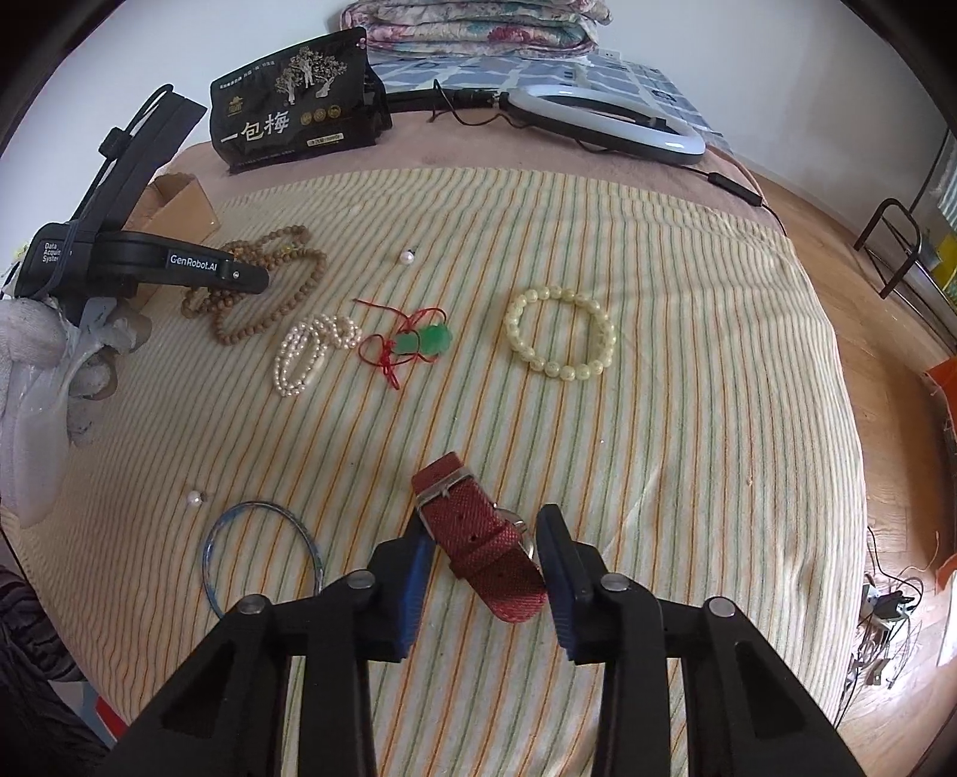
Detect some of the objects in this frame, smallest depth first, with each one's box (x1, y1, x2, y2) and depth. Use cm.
white pearl necklace: [504, 286, 617, 381], 17.5 cm
green jade pendant: [393, 324, 452, 358], 18.5 cm
white pearl necklace: [273, 315, 362, 397], 19.0 cm
white ring light: [507, 85, 705, 158], 27.3 cm

